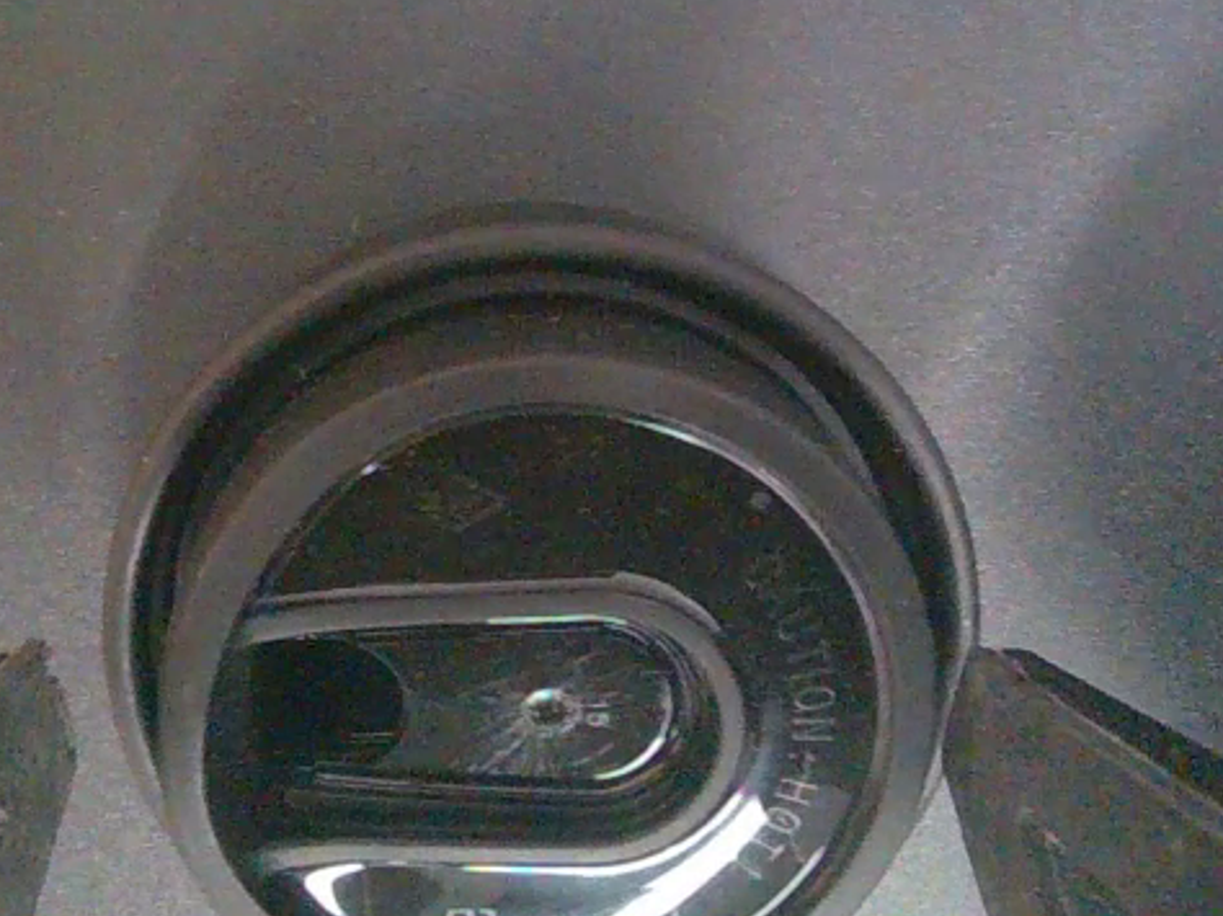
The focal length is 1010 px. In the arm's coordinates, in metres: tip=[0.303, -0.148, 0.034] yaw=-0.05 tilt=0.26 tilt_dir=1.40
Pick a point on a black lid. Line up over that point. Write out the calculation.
Black lid: pixel (543, 610)
Going straight down, the gripper lands at: (509, 705)
Offset right in the picture ≈ 0.002 m
Offset up in the picture ≈ 0.013 m
Picture right, in the arm's axes = (cos(yaw), sin(yaw)) = (cos(-0.05), sin(-0.05)) = (0.999, -0.050)
Picture up, in the arm's axes = (-sin(yaw), cos(yaw)) = (0.050, 0.999)
Move = offset right × picture right + offset up × picture up = 0.002 × (0.999, -0.050) + 0.013 × (0.050, 0.999) = (0.003, 0.013) m
New position = tip + move = (0.303, -0.148) + (0.003, 0.013) = (0.306, -0.135) m
Length of the move = √(0.003² + 0.013²) = 0.013 m
Lined up before moving (within 0.02 m)? 0.013 < 0.02, so yes
